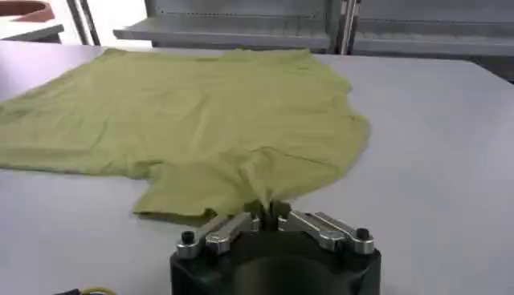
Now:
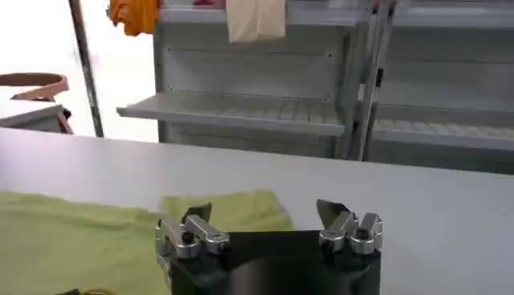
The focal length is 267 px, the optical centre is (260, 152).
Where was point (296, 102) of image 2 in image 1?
[286, 20]
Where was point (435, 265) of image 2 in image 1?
[372, 103]
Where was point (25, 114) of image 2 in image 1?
[32, 32]
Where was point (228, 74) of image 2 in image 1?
out of view
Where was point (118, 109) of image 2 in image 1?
[114, 31]
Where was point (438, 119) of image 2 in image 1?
[418, 30]
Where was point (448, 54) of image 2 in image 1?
out of view
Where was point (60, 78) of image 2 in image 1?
[44, 6]
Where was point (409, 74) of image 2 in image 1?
out of view
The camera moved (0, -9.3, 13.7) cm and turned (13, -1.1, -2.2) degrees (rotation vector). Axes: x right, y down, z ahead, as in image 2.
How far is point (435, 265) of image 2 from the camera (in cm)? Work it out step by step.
Same point in image 1: (372, 103)
Lens distortion: small
With the camera's turn undone = (372, 103) rotated by (-13, 1.1, 2.2) degrees = (377, 168)
Shift in y = 168 − 265 = -97 px
Pixels from centre = 168 − 152 = 16 px
Depth = (focal length × move down − pixels from centre × move ahead) / shift = (267 × (-9.3) − 16 × 13.7) / (-97) = (-2483.1 − 219.2) / (-97) = -2702.3 / (-97) = 27.9 cm
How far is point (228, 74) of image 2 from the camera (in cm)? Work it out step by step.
Same point in image 1: out of view, so can't triangulate
Estimated depth ≈ 131.7 cm
